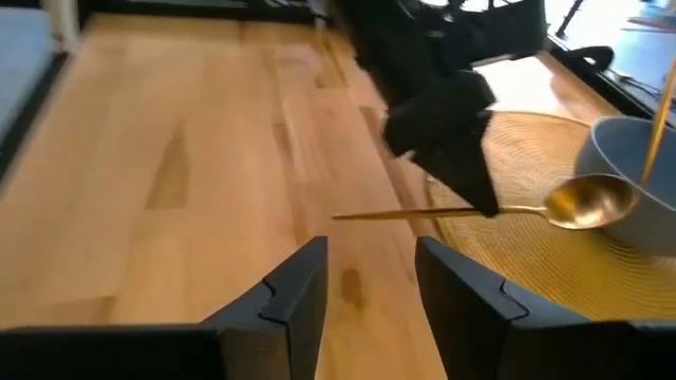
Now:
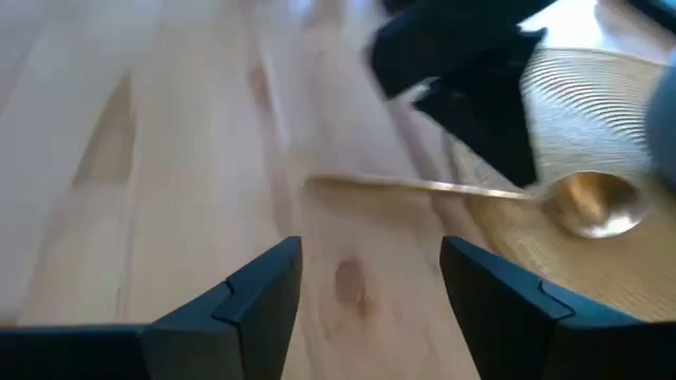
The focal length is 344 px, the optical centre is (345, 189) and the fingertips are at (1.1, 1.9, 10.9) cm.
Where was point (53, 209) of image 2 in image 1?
[133, 223]
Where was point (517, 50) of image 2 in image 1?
[476, 124]
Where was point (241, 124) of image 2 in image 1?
[269, 164]
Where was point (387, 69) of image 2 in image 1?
[394, 139]
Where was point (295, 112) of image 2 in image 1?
[310, 157]
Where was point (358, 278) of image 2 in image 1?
[356, 282]
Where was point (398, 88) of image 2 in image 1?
[402, 151]
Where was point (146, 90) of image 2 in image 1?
[196, 135]
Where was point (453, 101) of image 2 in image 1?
[438, 157]
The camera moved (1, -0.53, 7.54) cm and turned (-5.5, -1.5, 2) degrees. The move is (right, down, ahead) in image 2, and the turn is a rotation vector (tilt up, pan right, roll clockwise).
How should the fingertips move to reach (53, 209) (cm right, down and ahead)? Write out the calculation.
In image 1: (133, 223)
Lens distortion: small
With the camera's turn undone = (133, 223) rotated by (5.5, 1.5, -2) degrees = (147, 197)
Shift in x = 147 - 53 = 94 px
Pixels from centre = 147 - 345 = -198 px
Depth = (focal length * move right - pixels from centre * move ahead) / shift = (344 * 1 - (-198) * 7.54) / 94 = (344 - (-1492.92)) / 94 = 1836.92 / 94 = 19.5 cm
Right of the camera: about -16.8 cm
Down from the camera: about 1.1 cm
Offset = (right, down, depth) - fingertips = (-16.8, 1.1, 19.5) - (1.1, 1.9, 10.9) = (-17.9, -0.8, 8.6) cm
Is that point where the fingertips would close? no
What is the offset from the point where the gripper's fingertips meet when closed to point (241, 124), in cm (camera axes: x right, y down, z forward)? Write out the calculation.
In image 1: (269, 164)
Lens distortion: small
With the camera's turn undone = (269, 164) rotated by (5.5, 1.5, -2) degrees = (276, 133)
Shift in x = 276 - 241 = 35 px
Pixels from centre = 276 - 345 = -69 px
Depth = (focal length * move right - pixels from centre * move ahead) / shift = (344 * 1 - (-69) * 7.54) / 35 = (344 - (-520.26)) / 35 = 864.26 / 35 = 24.7 cm
Right of the camera = (x - centre x) * depth / focal length = (241 - 345) * 24.7 / 344 = -7.5 cm
Down from the camera = (y - centre y) * depth / focal length = (124 - 189) * 24.7 / 344 = -4.7 cm
Offset = (right, down, depth) - fingertips = (-7.5, -4.7, 24.7) - (1.1, 1.9, 10.9) = (-8.6, -6.6, 13.8) cm
Is that point where the fingertips would close? no
